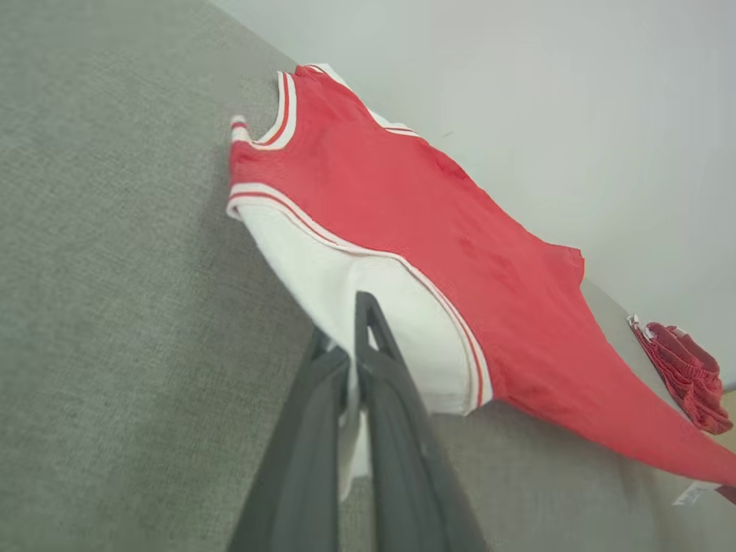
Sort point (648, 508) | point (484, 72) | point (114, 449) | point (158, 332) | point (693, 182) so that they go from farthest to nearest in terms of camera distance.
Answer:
point (693, 182), point (484, 72), point (648, 508), point (158, 332), point (114, 449)

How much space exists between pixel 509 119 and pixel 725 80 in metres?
0.340

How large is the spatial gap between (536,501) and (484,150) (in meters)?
0.597

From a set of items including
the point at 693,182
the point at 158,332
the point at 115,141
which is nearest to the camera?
the point at 158,332

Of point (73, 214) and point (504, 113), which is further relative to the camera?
point (504, 113)

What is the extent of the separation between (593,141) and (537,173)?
100mm

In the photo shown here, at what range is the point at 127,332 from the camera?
0.450 ft

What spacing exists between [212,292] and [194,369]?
0.122ft

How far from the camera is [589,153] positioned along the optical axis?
69.6cm

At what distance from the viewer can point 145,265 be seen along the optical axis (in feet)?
0.505

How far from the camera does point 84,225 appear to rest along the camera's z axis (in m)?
0.147

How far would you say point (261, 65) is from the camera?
32.5cm

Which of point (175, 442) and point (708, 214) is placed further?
point (708, 214)

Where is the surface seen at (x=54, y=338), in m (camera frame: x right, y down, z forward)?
(-0.113, 0.022, 0.122)

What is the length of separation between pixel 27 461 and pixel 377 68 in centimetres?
63.8

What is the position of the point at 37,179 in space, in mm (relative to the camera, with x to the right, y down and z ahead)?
(-140, -42, 145)

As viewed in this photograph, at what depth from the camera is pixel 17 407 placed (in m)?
0.106

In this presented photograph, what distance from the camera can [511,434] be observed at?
241mm

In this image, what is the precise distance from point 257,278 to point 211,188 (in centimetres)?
5.9

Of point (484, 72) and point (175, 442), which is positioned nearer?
point (175, 442)

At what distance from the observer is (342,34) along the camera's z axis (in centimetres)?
56.3

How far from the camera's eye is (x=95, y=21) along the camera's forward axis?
8.74 inches

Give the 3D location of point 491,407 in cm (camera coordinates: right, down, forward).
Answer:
(8.0, 8.5, 24.3)
